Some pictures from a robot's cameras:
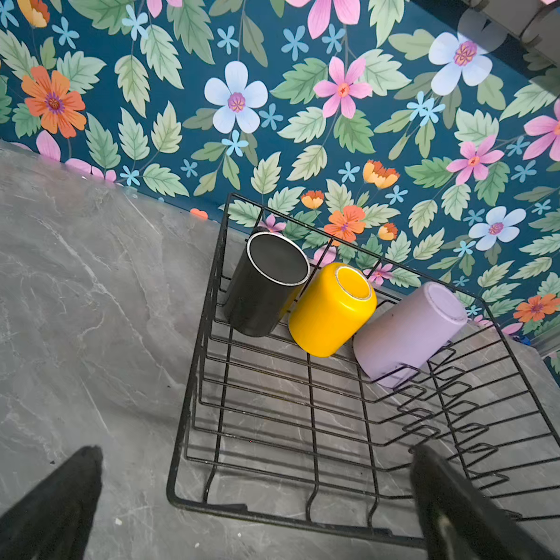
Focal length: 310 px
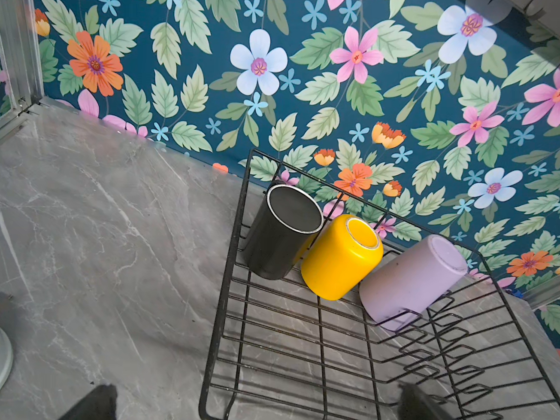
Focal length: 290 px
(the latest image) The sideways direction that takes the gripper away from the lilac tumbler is left.
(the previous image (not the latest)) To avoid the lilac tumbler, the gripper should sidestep left.
